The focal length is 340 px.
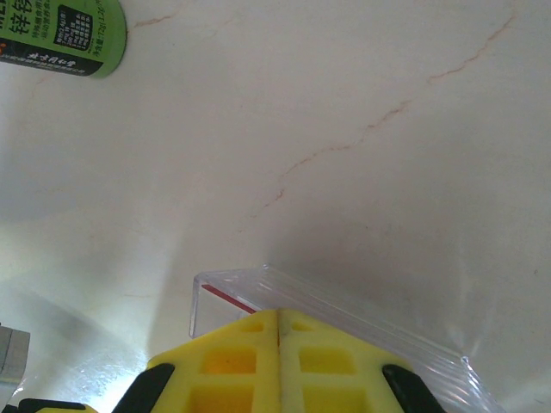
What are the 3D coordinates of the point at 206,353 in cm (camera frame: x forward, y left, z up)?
(6.9, 1.4, -3.0)

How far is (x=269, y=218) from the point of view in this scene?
0.17m

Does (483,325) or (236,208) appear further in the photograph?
(236,208)

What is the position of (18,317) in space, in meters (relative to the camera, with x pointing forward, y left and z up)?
(0.289, 0.220, -0.096)

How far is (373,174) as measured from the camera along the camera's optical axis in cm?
14.7

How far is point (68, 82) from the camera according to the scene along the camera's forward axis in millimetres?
214

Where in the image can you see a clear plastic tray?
(344,314)

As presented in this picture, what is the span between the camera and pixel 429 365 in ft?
0.47

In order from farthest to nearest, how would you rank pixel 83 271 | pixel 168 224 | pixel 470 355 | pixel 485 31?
1. pixel 83 271
2. pixel 168 224
3. pixel 470 355
4. pixel 485 31

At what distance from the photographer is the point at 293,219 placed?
16.6 cm

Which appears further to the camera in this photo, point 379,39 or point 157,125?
point 157,125

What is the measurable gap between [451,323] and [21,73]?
30.1cm

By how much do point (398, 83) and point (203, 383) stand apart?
0.13 m

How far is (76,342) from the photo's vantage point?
25.9 centimetres

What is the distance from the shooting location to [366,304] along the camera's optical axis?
0.518ft

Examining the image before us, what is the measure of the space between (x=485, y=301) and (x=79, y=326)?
266mm

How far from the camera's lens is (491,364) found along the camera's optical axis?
140 mm

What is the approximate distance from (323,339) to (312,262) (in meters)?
0.09
